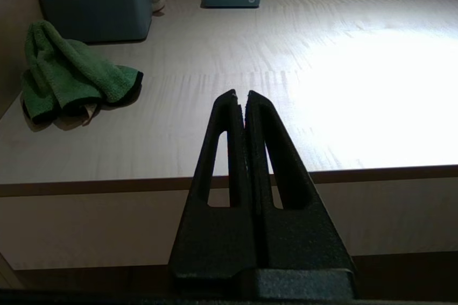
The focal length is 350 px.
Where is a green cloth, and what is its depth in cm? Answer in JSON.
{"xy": [74, 79], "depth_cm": 44.2}
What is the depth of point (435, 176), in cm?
36.8
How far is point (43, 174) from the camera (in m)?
0.371
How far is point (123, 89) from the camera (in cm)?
45.5
